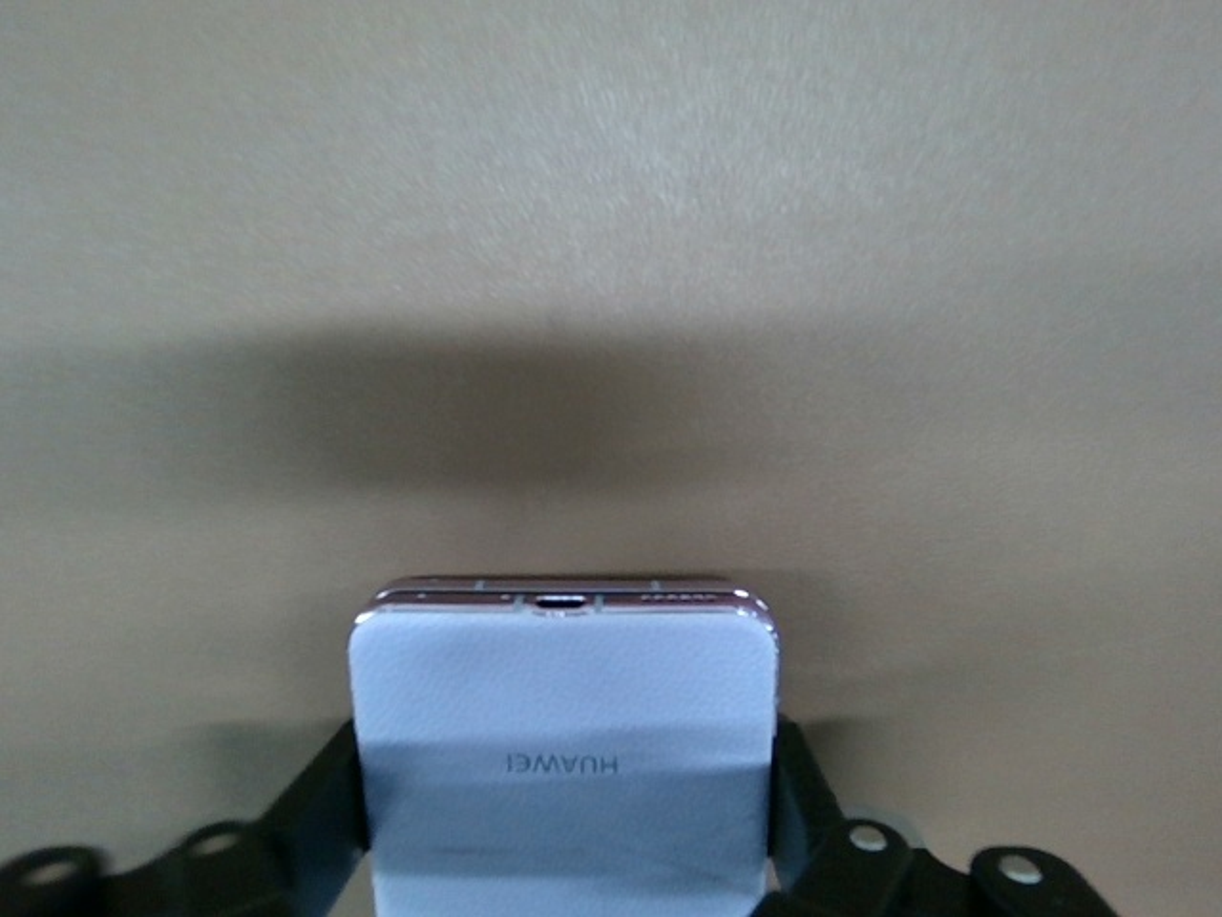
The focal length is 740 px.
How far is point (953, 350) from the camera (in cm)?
12.9
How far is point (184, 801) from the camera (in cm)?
14.5
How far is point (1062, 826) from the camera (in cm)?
15.6
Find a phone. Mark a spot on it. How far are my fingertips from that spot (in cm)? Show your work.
Where the fingertips would meet: pixel (570, 746), depth ~ 16.4 cm
Phone: pixel (566, 734), depth ~ 12.9 cm
Ahead = object depth - fingertip depth = 12.9 - 16.4 = -3.5 cm
Right of the fingertips ~ 0.1 cm
Down from the fingertips ~ -1.5 cm
Distance = sqrt(ahead**2 + right**2 + down**2) = sqrt((-3.5)**2 + 0.1**2 + (-1.5)**2) = 3.8 cm
